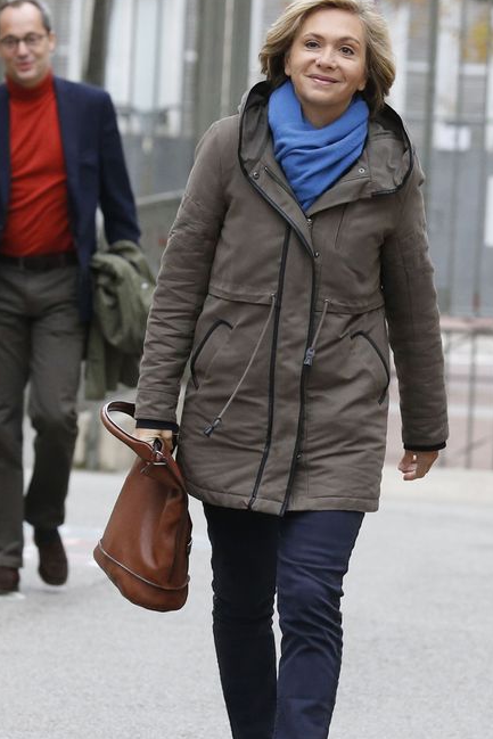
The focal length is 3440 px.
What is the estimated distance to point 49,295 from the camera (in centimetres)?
1216

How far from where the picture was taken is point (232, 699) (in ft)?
25.1

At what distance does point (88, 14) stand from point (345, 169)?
72.0ft

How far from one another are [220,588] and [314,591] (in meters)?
0.55

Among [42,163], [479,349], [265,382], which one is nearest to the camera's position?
[265,382]

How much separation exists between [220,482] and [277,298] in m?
0.41

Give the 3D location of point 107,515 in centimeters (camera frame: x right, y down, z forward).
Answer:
(-66, 70, 1640)

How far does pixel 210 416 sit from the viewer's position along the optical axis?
740 centimetres

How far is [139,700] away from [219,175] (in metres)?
3.15

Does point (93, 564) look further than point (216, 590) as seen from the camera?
Yes

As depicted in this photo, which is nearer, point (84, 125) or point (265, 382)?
point (265, 382)

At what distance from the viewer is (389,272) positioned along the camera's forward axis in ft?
24.6

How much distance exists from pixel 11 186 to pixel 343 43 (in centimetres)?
490

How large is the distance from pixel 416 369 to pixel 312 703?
0.94m

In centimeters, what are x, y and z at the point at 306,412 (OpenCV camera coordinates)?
(13, 9, 732)

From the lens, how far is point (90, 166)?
40.3ft

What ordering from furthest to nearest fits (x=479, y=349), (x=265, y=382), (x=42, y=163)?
(x=479, y=349), (x=42, y=163), (x=265, y=382)

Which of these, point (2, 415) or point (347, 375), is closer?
point (347, 375)

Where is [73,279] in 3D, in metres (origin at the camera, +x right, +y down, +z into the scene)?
(-0.62, -0.32, 12.26)

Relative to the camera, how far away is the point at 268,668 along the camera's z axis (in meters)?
7.63

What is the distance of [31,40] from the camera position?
12.1m

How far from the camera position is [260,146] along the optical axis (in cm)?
737

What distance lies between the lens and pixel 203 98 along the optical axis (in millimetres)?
19406
